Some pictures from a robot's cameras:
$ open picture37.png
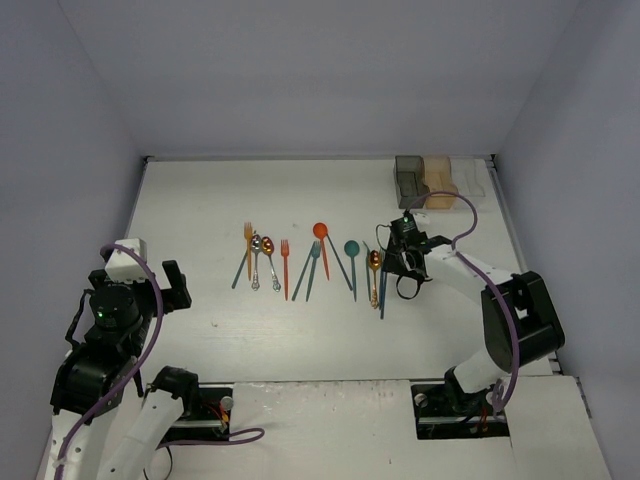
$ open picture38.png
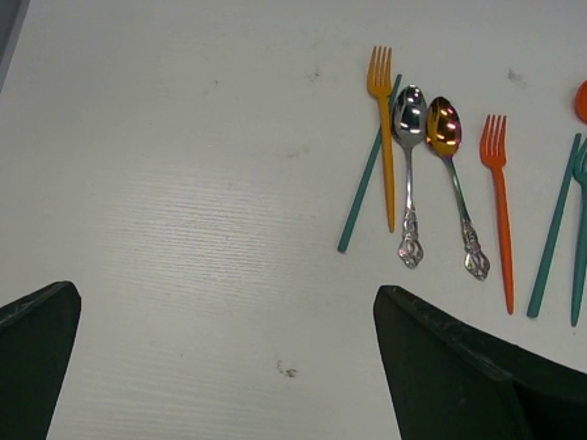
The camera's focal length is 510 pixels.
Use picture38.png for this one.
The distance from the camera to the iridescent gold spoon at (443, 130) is 46 cm.
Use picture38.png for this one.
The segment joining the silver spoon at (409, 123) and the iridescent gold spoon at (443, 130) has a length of 3 cm.
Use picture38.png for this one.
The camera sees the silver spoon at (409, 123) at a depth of 46 cm.
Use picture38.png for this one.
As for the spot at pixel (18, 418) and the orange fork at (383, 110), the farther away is the orange fork at (383, 110).
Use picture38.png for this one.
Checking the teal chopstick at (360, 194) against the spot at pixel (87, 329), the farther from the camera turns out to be the teal chopstick at (360, 194).
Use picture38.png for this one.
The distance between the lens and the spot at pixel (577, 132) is 50 cm.
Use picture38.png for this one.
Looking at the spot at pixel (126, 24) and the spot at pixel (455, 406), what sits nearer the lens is the spot at pixel (455, 406).
